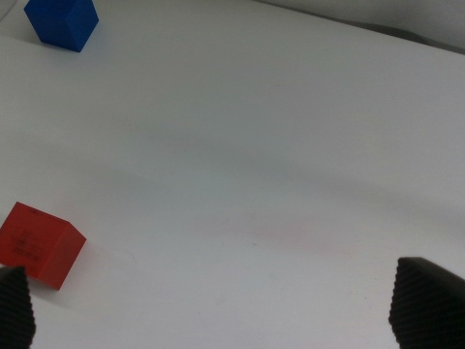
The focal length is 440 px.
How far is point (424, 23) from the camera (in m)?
0.481
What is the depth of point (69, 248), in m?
0.374
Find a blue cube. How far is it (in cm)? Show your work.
Location: (62, 18)
Endpoints: (32, 26), (95, 26)
Apparent size = 95 - 32 = 63 px
Physical size ≈ 6.8 cm
Distance = focal length · physical size / apparent size = 440 · 6.8 / 63 = 47.5 cm
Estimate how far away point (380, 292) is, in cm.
37.1
